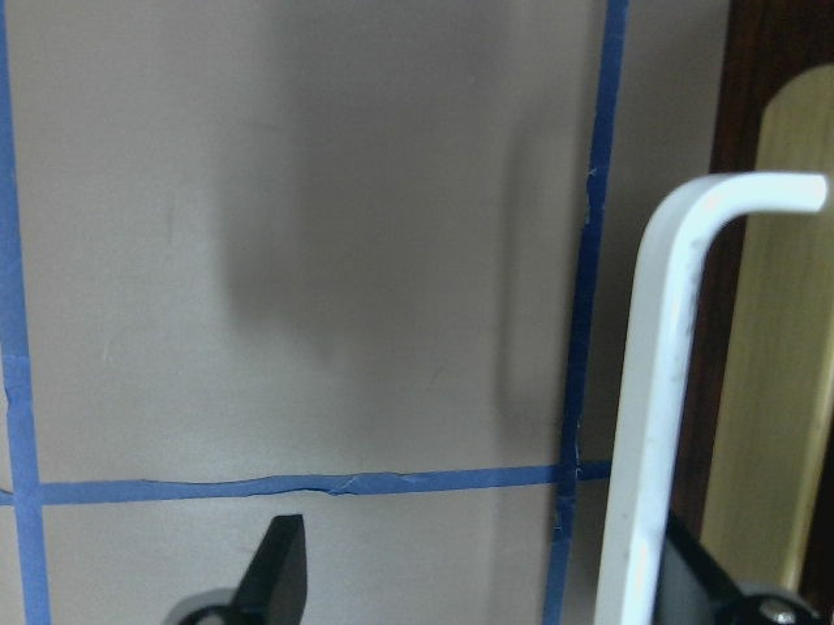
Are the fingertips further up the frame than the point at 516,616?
Yes.
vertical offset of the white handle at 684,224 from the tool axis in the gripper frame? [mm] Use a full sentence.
The TCP, moving up or down in the gripper's frame to center on the white handle at 684,224, needs to go 81 mm up.
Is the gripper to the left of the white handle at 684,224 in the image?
Yes
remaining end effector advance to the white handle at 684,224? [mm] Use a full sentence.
Ignoring sideways offset, the white handle at 684,224 is ahead of the fingertips along the tool axis by 10 mm.
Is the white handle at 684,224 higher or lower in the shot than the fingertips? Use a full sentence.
In the shot, the white handle at 684,224 appears higher than the fingertips.
